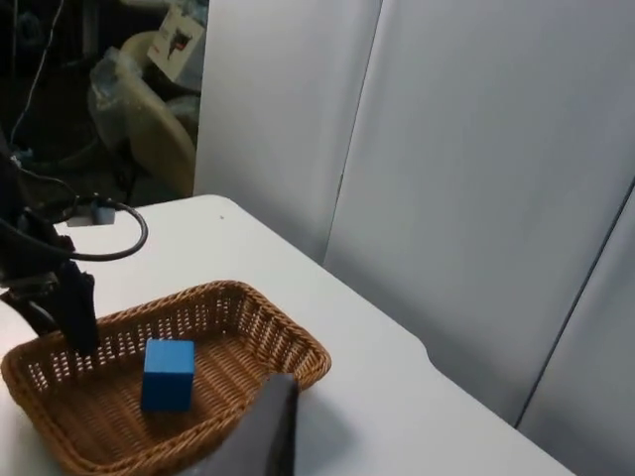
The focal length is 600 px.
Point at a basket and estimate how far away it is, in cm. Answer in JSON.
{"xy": [299, 349], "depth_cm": 70.6}
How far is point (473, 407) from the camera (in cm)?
75.9
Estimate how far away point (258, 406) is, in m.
0.099
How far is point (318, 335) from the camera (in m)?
0.819
